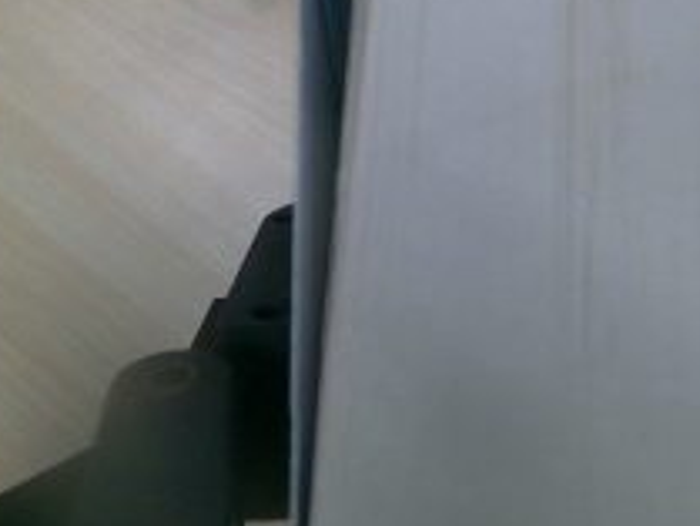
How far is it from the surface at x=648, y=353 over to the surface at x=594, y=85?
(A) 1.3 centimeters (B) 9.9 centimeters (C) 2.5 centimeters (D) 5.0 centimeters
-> (C)
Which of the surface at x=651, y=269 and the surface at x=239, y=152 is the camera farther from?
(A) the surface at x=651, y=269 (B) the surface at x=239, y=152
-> (B)
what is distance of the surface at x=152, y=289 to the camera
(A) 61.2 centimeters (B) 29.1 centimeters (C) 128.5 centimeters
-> (B)
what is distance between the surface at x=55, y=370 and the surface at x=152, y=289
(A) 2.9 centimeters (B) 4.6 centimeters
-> (B)
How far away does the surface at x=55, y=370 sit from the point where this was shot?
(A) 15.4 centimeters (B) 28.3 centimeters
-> (B)
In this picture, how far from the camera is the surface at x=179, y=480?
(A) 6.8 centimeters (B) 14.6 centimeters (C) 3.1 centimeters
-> (A)
